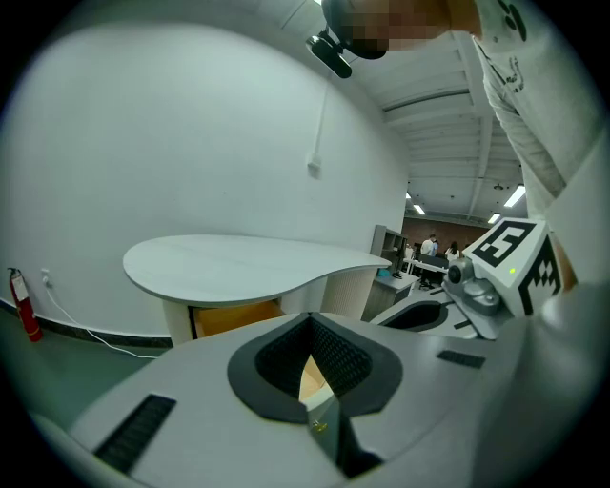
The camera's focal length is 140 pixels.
> From this vantage point, how far off is the spot at pixel <386, 230>? Answer in a sentence.
The camera is 59 inches from the spot at pixel <386, 230>.
> I want to know how far the spot at pixel <367, 126> is from the camera. Answer in a sentence.
Its depth is about 47 inches.
> Is the separation between the spot at pixel <255, 243> and the camera under 20 inches? (Y/N)
N
> Range to the spot at pixel <242, 315>? Answer in a sentence.
The camera is 15 inches from the spot at pixel <242, 315>.
> Give the depth of the spot at pixel <268, 142> relative to the camera. Answer in a sentence.
It's 29 inches away.
> What is the depth value of the spot at pixel <271, 183>? Answer in a sentence.
That's 32 inches.
> What depth would a depth sensor at the camera report for the spot at pixel <225, 189>? Tell me briefly.
Around 26 inches.
